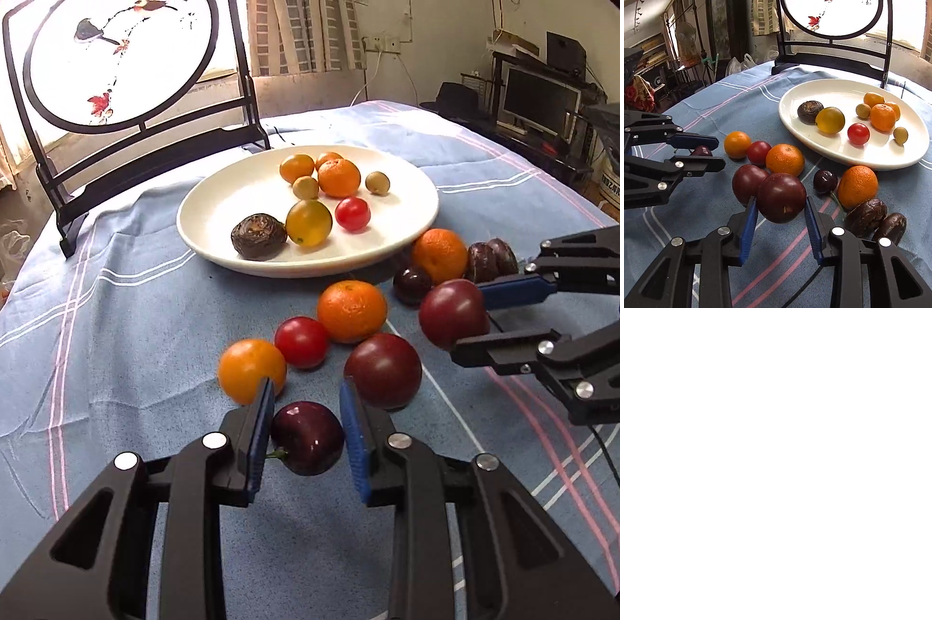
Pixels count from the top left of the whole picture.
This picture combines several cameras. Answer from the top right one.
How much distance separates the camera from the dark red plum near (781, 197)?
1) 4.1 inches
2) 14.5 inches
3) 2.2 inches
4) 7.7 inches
1)
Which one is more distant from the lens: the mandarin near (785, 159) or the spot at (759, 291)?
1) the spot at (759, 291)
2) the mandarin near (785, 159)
2)
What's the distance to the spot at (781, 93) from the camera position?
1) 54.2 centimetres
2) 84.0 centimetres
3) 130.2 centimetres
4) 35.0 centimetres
4)
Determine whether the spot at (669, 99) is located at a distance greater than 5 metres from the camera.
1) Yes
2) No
2)
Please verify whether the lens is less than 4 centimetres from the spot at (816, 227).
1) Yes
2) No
2)
